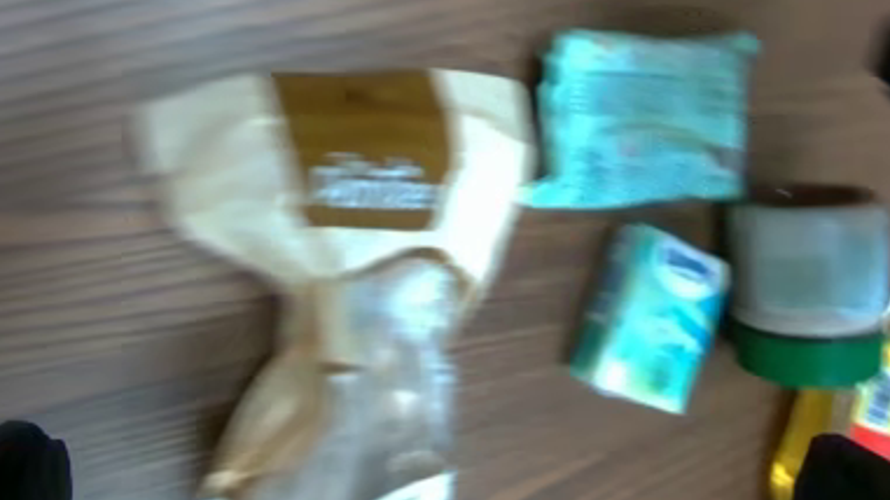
**Question:** How far laterally do the gripper fingers have to travel to be aligned with the snack bag seen at (344, 176)? Tell me briefly.
**Answer:** From here, 2.5 centimetres left.

**Question:** What lateral correction lines the TCP up with the teal packet seen at (641, 94)? Tell me briefly.
**Answer:** Something like 9.4 centimetres right.

**Question:** How far must I push the gripper forward so the fingertips line up with the snack bag seen at (344, 176)? Tell me briefly.
**Answer:** Roughly 15.9 centimetres ahead of the tips.

**Question:** From the fingertips, how far forward (along the gripper axis) is the teal packet seen at (641, 94)? Tell me briefly.
**Answer:** 24.1 centimetres in the pointing direction.

